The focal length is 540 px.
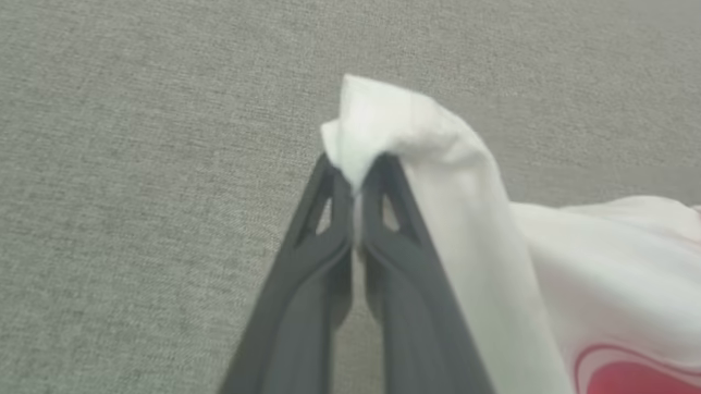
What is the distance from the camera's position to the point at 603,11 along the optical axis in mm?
354

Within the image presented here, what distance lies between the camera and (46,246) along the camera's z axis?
0.595ft

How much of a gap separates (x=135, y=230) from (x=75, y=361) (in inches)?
1.72

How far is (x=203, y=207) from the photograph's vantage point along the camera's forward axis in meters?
0.198

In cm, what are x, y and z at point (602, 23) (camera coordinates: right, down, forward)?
(17.0, -11.6, 33.8)

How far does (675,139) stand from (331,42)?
190 millimetres

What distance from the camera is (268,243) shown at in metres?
0.196

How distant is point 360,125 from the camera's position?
3.69 inches

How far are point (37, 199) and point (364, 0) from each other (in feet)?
0.623

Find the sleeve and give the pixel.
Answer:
(440, 173)

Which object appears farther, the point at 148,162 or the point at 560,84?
the point at 560,84

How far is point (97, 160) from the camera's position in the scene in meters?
0.200

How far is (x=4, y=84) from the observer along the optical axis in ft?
0.690

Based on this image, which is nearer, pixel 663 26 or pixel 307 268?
pixel 307 268

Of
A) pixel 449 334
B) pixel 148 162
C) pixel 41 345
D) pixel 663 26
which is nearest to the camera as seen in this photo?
pixel 449 334

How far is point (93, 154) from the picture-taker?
20.1 cm

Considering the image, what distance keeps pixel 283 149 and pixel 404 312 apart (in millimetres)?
153

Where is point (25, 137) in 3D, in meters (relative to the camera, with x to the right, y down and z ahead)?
(-0.119, -0.022, 0.200)
